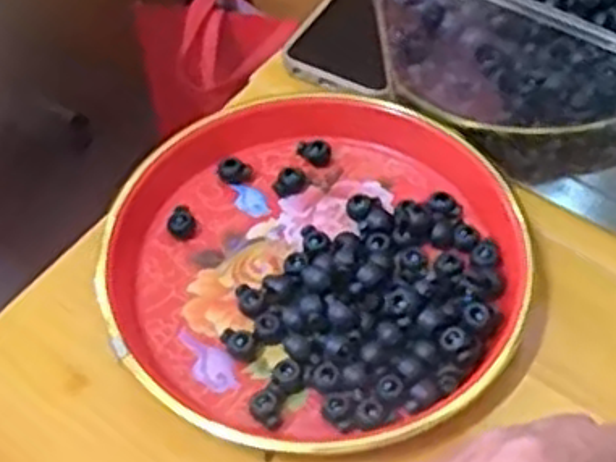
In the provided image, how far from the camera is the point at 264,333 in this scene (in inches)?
19.22

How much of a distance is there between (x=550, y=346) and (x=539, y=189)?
92 mm

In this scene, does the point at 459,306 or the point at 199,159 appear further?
the point at 199,159

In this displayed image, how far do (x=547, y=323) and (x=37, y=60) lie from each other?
2.358 feet

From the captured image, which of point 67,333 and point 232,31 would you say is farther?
point 232,31

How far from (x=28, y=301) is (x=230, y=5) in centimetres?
49.9

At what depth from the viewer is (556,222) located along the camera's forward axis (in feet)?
1.741

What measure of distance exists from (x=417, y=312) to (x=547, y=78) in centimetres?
13.1

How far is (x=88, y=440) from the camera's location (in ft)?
1.538

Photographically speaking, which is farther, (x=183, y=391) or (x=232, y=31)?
(x=232, y=31)

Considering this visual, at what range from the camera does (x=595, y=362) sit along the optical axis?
1.596ft

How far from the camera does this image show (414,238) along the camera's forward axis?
51.9cm

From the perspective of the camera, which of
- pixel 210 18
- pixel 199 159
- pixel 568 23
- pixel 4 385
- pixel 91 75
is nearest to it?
pixel 568 23

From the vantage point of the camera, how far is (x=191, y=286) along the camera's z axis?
1.683 ft

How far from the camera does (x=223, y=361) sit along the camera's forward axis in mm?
488

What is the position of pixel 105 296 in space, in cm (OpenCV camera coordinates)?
(-10.2, 3.3, 48.4)

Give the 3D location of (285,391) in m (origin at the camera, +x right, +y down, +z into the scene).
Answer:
(-0.011, 0.078, 0.471)

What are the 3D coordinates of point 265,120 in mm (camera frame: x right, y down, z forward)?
(-24, -64, 558)

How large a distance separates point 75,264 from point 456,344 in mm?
205

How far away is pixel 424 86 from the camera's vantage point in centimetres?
54.0

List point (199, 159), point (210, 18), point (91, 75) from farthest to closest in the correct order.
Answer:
point (91, 75), point (210, 18), point (199, 159)

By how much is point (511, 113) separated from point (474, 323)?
4.48 inches

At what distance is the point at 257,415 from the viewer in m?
0.462
